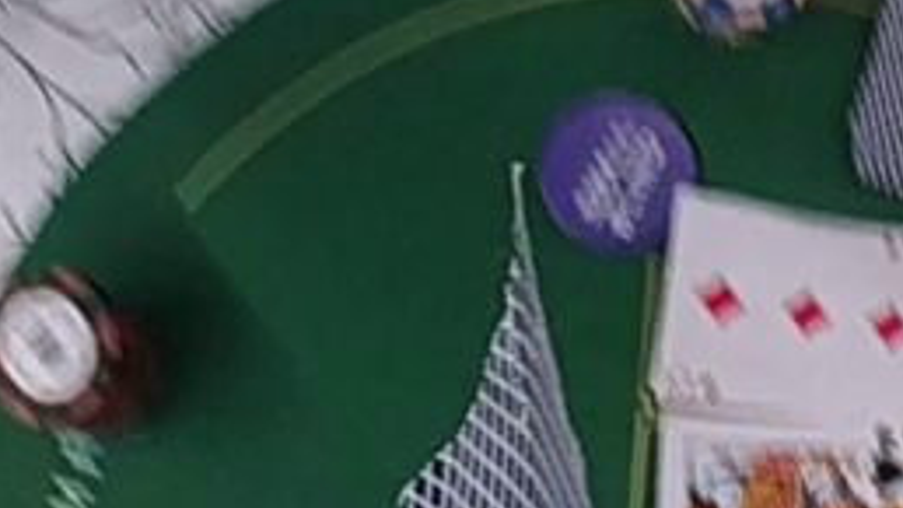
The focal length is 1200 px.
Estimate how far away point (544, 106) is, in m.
0.36
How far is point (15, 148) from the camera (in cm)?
34.4
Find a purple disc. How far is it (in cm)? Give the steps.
Location: (617, 152)
Edges: (581, 238), (648, 104)
Apparent size = sqrt((648 - 581)^2 + (238 - 104)^2) = 150 px
Actual size ≈ 4.6 cm
Depth = focal length * actual size / apparent size = 1200 * 4.6 / 150 = 36.8 cm
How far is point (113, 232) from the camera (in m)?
0.34
